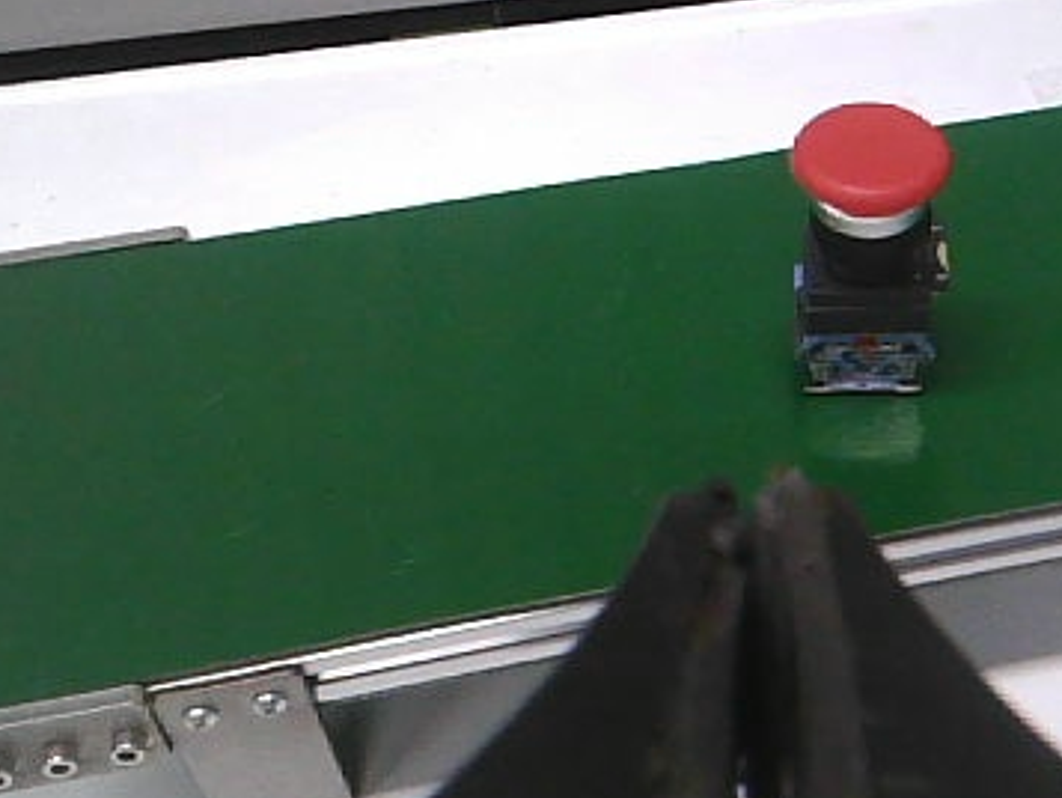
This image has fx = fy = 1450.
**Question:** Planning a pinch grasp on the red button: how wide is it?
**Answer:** 36 mm

